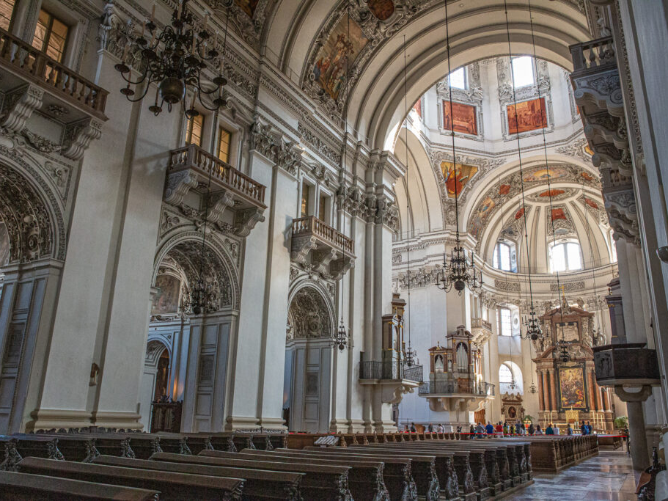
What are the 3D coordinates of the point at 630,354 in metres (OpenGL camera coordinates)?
(5.45, -1.92, -9.57)

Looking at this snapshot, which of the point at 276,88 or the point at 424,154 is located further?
the point at 424,154

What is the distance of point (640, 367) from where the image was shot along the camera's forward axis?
9.40m

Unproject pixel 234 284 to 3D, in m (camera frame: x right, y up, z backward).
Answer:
(-2.22, -0.77, -11.74)

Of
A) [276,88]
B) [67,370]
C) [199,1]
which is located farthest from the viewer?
[276,88]

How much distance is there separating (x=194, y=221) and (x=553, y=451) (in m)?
9.40

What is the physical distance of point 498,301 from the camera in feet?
98.3

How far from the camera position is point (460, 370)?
73.7 ft

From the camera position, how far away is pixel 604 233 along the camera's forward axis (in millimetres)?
30125

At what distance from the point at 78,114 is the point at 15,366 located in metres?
4.00

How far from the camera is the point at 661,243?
2.94 m

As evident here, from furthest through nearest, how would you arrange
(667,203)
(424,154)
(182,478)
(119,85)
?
1. (424,154)
2. (119,85)
3. (182,478)
4. (667,203)

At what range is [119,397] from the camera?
28.9 feet

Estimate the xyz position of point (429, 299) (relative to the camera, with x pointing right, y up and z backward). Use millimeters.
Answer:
(4506, -2321, -24727)

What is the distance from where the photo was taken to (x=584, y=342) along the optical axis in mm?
27895

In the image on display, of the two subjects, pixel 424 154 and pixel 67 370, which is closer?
pixel 67 370

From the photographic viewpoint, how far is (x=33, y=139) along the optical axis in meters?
8.19

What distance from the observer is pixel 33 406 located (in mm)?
7685

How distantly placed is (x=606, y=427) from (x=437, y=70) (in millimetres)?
20272

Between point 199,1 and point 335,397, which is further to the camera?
point 335,397

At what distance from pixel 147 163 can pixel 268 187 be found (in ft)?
12.4

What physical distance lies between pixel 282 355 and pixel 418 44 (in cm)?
1103

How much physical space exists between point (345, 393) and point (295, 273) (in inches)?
153
